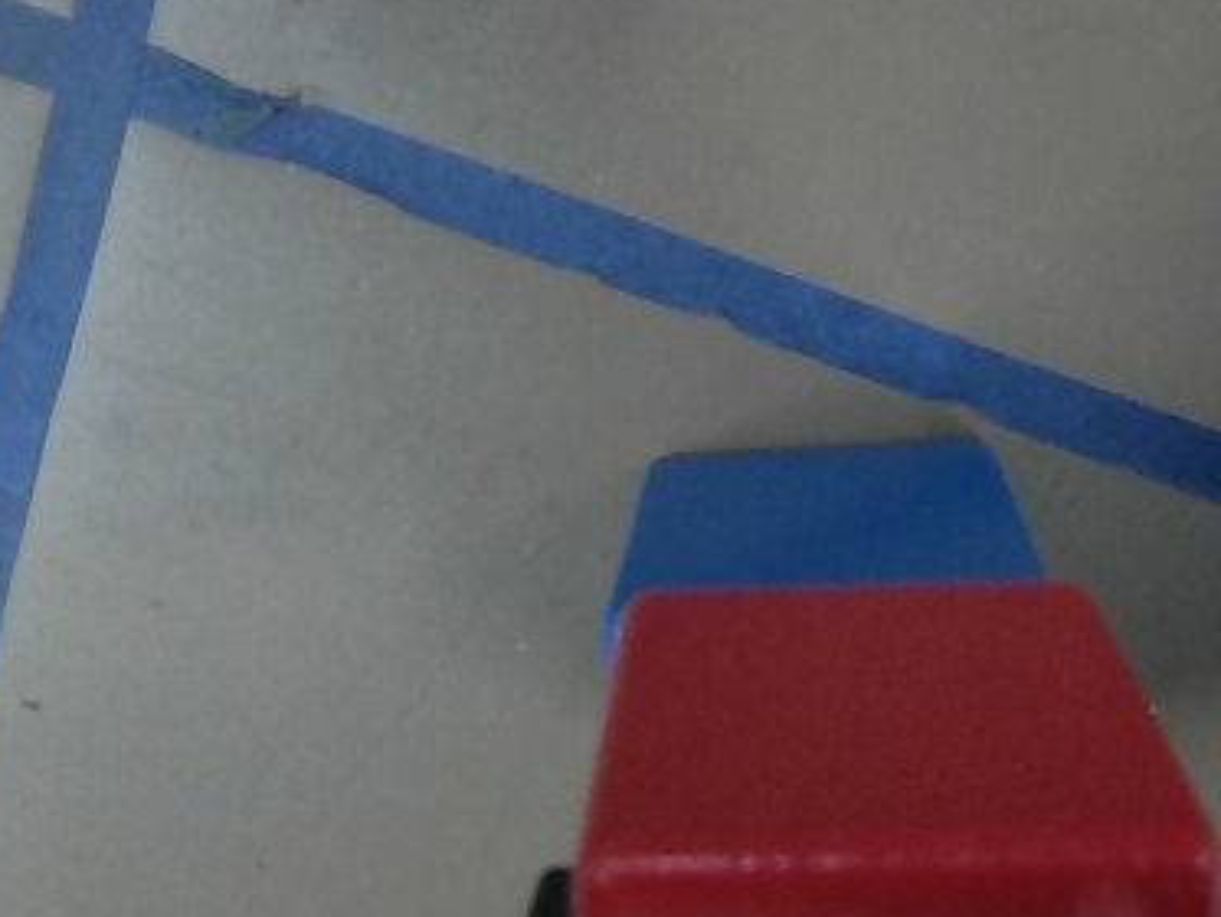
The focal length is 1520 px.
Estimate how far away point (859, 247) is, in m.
0.20
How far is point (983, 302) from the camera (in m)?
0.20
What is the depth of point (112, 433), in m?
0.21
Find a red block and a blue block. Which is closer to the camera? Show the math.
Red block: pixel (898, 889), depth ≈ 11.4 cm
Blue block: pixel (839, 512), depth ≈ 18.9 cm
Comparison: 11.4 < 18.9
Closer to the camera: red block
